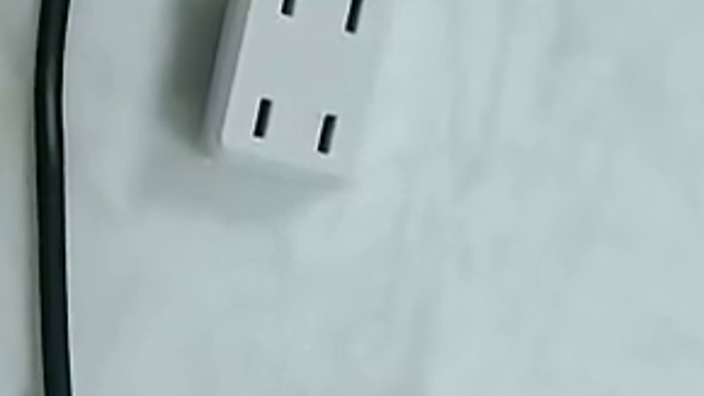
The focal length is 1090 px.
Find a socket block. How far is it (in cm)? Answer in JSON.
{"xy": [294, 32], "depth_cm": 19.2}
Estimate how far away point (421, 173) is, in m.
0.220
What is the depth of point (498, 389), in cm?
22.9
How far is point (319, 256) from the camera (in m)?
0.219
